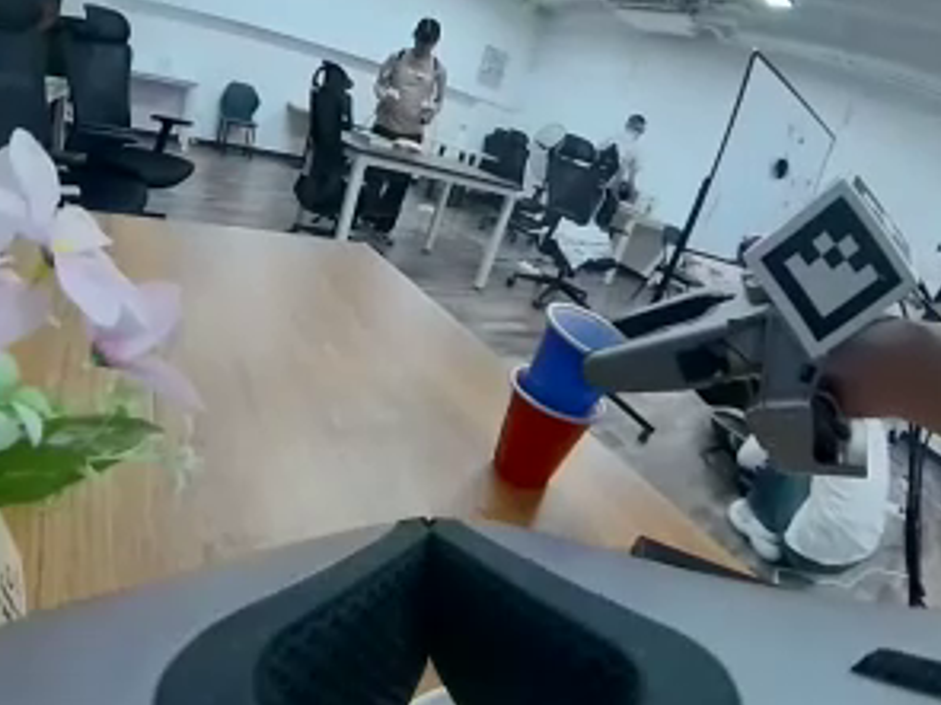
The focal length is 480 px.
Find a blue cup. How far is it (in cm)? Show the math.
Pixel: (556, 381)
Edge pixels: (548, 408), (590, 314)
Size in pixels = sqrt((590 - 548)^2 + (408 - 314)^2) = 103 px
True size: about 7.4 cm
Distance from the camera = focal length * true size / size in pixels = 480 * 7.4 / 103 = 34.5 cm
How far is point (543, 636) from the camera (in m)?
0.069
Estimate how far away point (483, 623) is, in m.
0.084
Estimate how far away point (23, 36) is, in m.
1.326
